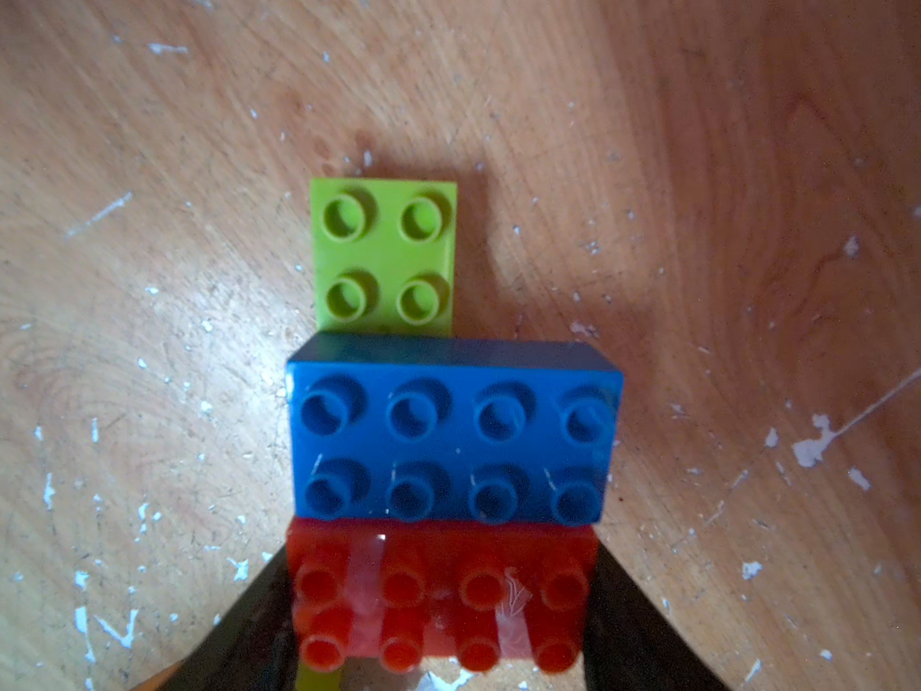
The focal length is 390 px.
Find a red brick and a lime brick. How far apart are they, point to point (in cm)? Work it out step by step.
Red brick: at (440, 623), depth ~ 8.0 cm
Lime brick: at (385, 257), depth ~ 8.3 cm
Offset across the image ~ 7.2 cm
Depth offset = 8.3 - 8.0 = 0.3 cm
Distance = sqrt(offset across the image**2 + depth offset**2) = sqrt(7.2**2 + 0.3**2) = 7.2 cm
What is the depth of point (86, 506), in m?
0.120
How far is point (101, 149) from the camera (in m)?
0.096
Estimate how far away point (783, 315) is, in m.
0.110
